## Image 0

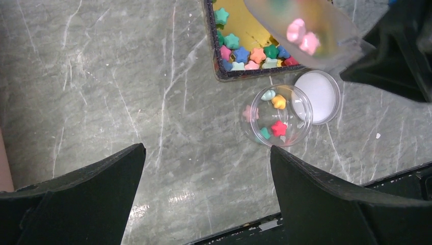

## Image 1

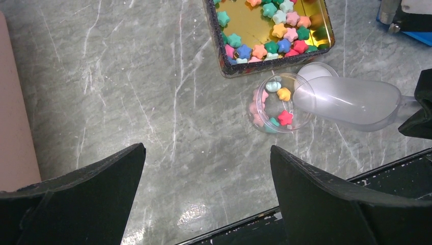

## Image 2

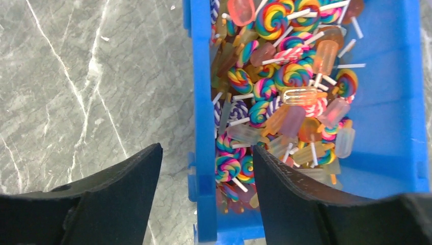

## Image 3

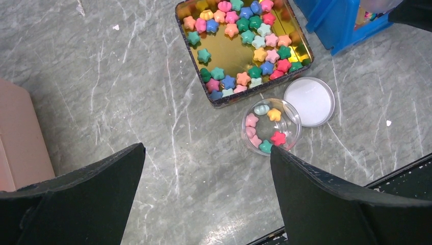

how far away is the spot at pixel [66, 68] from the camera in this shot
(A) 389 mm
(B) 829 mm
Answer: A
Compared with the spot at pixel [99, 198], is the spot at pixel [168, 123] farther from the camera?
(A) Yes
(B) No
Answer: A
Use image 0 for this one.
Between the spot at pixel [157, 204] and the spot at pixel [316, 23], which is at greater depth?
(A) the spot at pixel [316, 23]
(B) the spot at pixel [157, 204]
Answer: B
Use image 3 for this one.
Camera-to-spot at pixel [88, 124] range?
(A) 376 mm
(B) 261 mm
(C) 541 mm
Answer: A
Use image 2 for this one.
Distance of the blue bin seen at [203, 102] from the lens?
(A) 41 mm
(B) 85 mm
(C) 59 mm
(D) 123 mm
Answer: D
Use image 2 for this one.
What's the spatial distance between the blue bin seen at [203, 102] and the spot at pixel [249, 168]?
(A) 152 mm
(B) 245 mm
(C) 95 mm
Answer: C
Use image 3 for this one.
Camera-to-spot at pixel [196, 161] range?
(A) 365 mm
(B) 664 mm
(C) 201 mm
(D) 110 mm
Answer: A
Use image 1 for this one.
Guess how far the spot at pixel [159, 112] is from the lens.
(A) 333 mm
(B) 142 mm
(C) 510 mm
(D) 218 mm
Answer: A
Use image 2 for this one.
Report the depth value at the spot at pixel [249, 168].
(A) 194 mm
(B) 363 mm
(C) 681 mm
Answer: A
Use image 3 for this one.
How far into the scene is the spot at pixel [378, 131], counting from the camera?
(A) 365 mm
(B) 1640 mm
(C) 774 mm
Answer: A
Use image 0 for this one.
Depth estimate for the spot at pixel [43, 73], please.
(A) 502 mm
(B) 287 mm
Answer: B
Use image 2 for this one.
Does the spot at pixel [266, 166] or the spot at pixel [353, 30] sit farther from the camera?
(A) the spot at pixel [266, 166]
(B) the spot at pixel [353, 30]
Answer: B
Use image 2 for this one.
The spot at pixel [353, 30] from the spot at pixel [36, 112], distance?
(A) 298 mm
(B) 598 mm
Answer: A
